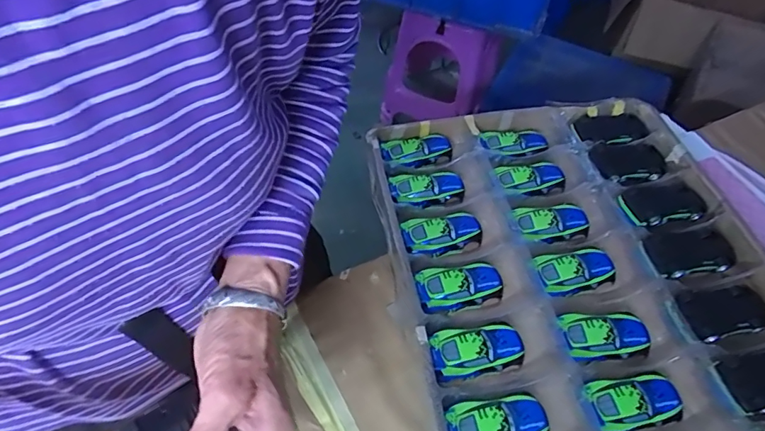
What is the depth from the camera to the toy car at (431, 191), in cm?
69.0
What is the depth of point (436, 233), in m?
0.62
